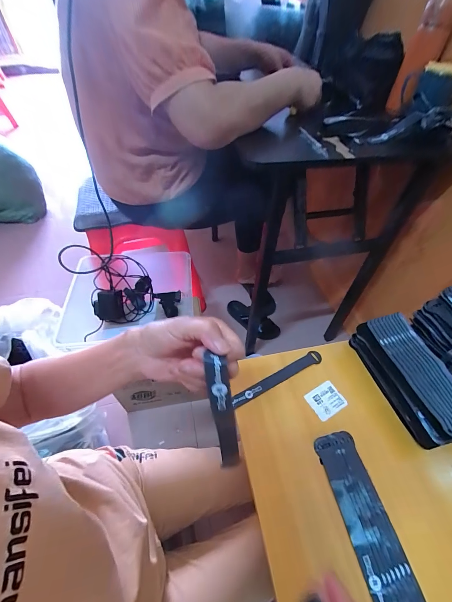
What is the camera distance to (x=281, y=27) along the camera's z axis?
1.193 metres

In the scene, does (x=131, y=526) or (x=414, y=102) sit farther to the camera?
(x=414, y=102)

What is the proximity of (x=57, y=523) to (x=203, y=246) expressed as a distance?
1.468 metres

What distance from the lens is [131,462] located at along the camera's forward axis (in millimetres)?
451

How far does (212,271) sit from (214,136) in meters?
1.065

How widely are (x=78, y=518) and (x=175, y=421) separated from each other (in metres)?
0.695

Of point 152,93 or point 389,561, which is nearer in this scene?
point 389,561

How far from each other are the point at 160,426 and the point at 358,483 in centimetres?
68.1

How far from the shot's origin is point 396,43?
652 millimetres

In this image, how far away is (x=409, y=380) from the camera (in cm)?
39.6

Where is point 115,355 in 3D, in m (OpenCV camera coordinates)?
(-0.114, 0.058, 0.282)

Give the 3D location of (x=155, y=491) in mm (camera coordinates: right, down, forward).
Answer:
(-114, 311, 433)

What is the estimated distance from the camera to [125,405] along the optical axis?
0.870 metres

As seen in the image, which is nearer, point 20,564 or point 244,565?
point 20,564

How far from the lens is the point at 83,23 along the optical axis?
43.2cm

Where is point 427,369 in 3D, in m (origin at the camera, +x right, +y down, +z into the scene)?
(0.323, 0.110, 0.408)

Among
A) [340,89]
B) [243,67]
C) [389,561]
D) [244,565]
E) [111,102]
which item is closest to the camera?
[389,561]

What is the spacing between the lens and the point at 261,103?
58.3cm

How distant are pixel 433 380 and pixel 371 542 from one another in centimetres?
24.2

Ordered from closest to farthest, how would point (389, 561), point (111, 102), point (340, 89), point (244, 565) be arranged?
1. point (389, 561)
2. point (244, 565)
3. point (111, 102)
4. point (340, 89)

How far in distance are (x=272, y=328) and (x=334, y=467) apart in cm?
74.2

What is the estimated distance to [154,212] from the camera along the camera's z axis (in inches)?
31.81

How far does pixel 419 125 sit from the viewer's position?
54.0 cm
